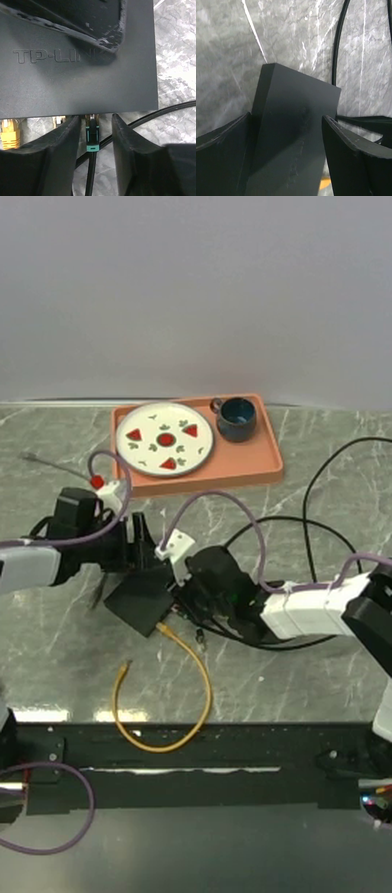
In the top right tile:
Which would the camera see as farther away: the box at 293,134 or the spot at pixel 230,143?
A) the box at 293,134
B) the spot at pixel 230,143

A

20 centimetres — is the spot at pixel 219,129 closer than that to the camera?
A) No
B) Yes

B

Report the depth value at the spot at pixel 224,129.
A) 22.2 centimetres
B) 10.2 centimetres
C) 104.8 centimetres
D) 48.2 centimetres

B

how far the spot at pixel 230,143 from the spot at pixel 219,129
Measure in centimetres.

1.2 centimetres.

